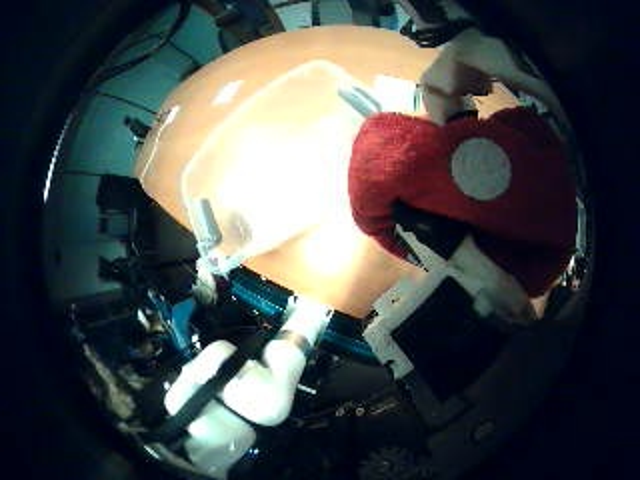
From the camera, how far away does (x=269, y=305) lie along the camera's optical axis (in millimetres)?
484

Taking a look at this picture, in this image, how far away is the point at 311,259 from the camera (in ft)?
1.32

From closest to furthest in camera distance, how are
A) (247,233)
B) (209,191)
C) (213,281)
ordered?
(209,191) → (247,233) → (213,281)

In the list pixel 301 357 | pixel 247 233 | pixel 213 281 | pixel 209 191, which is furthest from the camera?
pixel 213 281

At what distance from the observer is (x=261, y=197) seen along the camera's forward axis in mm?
437

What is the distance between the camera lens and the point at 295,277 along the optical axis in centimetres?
41.6

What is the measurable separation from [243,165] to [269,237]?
0.32m

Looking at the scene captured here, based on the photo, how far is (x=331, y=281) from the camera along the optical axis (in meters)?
0.39

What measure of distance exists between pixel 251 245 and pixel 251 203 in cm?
25.9

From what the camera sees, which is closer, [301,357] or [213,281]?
[301,357]

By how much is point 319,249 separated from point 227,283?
3.359 ft

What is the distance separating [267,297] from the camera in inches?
19.17

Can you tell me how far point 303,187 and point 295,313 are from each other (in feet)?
1.20

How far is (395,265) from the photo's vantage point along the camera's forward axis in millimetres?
347

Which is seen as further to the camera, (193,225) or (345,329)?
(345,329)

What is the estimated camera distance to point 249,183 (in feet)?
1.47

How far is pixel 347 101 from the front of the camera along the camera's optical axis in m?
0.25

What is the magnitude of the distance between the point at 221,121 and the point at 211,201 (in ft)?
1.60

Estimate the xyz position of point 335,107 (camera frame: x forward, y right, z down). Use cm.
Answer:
(36.5, 5.4, -39.0)

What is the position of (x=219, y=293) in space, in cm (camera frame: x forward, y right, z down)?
(103.3, -79.3, 46.6)

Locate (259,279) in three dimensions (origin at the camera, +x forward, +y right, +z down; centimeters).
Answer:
(49.5, -20.4, 15.3)

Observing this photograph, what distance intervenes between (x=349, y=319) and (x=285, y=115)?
0.61 meters

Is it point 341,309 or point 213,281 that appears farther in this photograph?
point 213,281
